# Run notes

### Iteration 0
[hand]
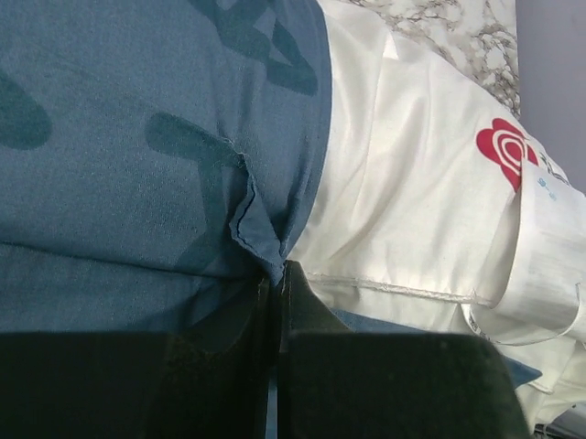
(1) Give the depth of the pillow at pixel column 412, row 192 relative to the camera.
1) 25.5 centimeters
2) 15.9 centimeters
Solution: 2
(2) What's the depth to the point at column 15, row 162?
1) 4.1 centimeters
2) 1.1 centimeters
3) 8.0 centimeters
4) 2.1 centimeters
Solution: 3
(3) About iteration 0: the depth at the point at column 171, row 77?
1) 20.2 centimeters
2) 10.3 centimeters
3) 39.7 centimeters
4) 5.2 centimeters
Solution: 2
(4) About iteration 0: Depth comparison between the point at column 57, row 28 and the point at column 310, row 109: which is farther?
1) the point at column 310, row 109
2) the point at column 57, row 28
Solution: 1

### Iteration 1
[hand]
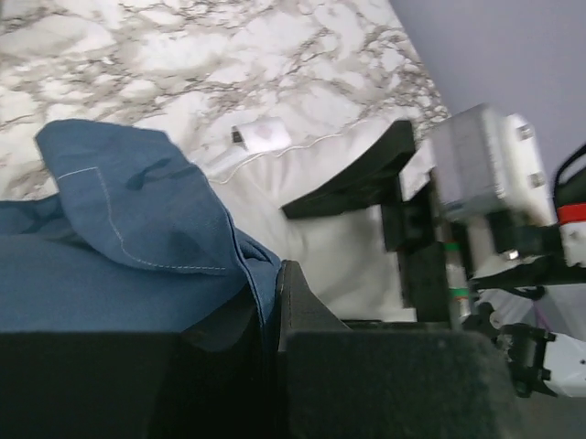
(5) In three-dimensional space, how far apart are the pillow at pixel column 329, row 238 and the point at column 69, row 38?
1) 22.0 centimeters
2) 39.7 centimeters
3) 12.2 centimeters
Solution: 2

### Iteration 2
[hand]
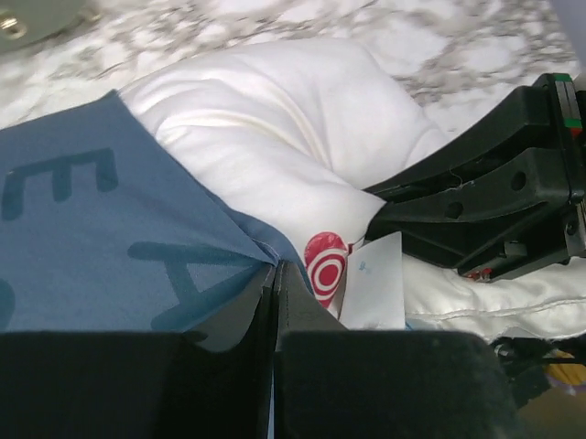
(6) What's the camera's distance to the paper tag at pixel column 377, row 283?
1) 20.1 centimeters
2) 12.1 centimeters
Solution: 1
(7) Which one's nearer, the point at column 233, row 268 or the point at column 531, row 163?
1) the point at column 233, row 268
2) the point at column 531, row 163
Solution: 2
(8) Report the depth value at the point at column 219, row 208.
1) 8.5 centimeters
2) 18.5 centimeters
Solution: 2

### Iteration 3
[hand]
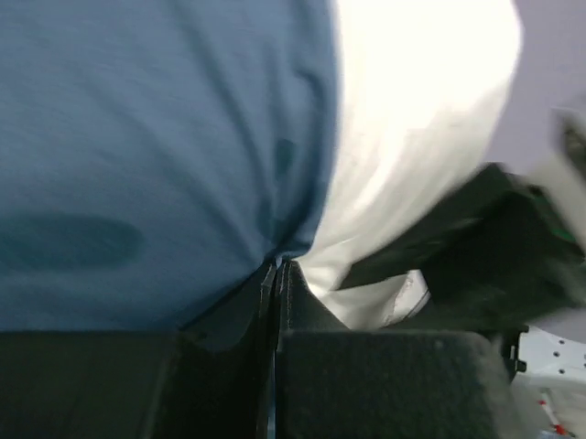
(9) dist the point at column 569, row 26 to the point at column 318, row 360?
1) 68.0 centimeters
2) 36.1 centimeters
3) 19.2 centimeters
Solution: 1
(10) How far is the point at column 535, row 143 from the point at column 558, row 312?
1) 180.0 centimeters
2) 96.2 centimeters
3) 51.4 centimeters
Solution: 3
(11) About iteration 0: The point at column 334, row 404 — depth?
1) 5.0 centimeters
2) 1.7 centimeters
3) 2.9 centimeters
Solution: 3
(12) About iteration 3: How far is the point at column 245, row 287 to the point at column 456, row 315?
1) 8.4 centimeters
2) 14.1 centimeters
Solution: 2
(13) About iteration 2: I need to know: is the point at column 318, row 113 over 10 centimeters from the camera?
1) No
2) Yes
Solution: 2
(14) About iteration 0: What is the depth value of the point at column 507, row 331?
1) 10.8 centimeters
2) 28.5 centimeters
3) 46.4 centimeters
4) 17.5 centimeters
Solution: 4
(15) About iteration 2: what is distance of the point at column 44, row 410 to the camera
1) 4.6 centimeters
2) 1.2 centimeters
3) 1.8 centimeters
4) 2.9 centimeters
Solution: 4
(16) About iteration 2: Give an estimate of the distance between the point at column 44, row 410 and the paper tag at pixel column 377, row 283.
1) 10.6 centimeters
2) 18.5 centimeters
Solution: 2
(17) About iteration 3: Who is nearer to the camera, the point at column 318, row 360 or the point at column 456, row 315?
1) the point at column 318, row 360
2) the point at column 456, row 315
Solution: 1
